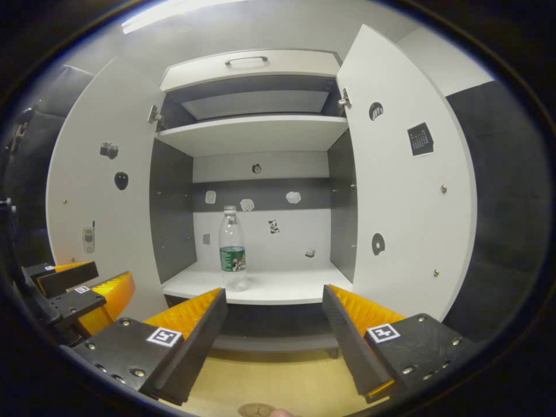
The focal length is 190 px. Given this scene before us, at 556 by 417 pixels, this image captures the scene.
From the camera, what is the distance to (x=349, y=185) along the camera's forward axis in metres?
0.444

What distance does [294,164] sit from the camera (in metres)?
0.630

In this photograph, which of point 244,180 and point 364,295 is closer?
point 364,295

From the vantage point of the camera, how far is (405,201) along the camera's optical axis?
0.203 meters

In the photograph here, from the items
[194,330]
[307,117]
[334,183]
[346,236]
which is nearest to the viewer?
[194,330]

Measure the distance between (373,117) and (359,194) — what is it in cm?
17.6

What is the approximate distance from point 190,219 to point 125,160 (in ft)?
1.187

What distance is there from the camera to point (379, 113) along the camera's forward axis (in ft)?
0.754

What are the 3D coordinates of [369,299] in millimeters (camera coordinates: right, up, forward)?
(173, -190, 274)

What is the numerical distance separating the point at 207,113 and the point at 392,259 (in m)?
0.727

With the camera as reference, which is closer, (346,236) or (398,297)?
(398,297)

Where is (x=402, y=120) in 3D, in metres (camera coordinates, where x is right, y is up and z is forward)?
(0.168, 0.134, 0.177)

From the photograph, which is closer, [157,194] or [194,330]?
[194,330]

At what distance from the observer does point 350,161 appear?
0.424 m

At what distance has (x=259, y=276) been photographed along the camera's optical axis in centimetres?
49.1

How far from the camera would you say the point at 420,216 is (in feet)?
0.561

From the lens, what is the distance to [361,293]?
310 mm

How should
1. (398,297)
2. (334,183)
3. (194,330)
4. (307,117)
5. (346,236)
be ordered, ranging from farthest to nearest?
(334,183) > (346,236) > (307,117) > (398,297) > (194,330)

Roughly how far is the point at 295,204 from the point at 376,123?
16.45 inches

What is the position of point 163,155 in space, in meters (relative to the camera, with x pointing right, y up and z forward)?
(-0.314, 0.168, 0.416)

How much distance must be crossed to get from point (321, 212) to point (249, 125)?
39.3cm

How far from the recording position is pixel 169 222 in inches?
17.68

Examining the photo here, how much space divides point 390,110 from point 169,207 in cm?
55.9
